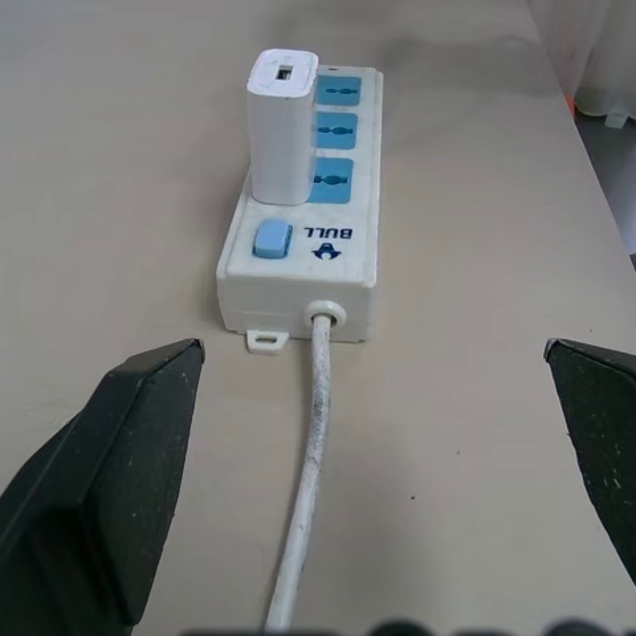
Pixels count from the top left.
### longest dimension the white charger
A ruler laid along the white charger would read about 5.5 centimeters.

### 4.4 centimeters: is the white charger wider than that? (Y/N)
N

